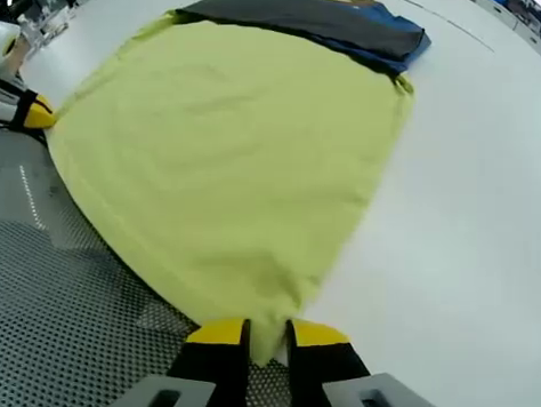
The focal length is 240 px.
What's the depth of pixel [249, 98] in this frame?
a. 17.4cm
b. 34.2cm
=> a
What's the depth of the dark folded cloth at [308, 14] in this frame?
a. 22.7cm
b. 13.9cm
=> a
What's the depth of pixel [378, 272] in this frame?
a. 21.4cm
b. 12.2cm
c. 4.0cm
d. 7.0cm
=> b
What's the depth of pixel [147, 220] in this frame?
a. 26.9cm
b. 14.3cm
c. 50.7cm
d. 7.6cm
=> b
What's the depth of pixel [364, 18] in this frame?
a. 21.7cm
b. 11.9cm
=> a
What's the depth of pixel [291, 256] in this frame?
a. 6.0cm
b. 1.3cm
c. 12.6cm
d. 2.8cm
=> c
